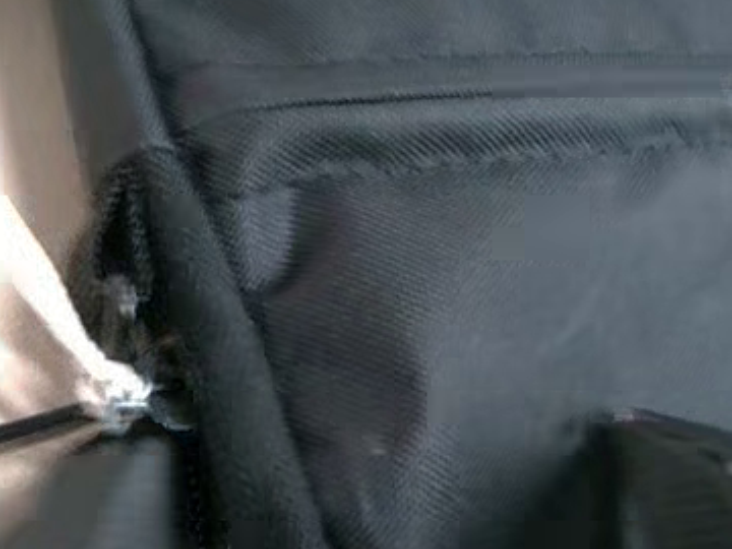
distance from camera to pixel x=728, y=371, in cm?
11.1 cm.

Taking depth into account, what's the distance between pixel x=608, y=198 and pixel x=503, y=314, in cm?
3.0 cm.

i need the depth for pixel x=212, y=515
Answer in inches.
3.2 in.

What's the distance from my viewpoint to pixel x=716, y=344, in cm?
11.1 cm.

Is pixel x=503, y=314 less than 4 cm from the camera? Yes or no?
No.

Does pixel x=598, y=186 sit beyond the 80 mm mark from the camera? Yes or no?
Yes.

